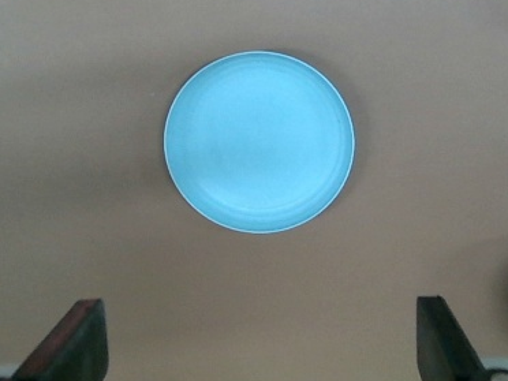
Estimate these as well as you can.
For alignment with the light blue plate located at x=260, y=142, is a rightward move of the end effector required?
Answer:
no
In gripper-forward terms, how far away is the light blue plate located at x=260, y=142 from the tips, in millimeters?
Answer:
416 mm
